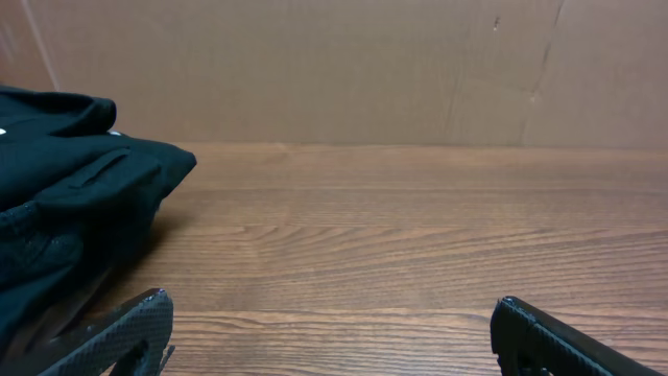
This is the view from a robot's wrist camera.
The fabric located at x=89, y=179 on the left side of the tool?
Answer:
yes
How far must the end effector move forward until its tips are level with the fabric located at x=89, y=179, in centimetres? No need to be exact. Just the number.
Answer:
14
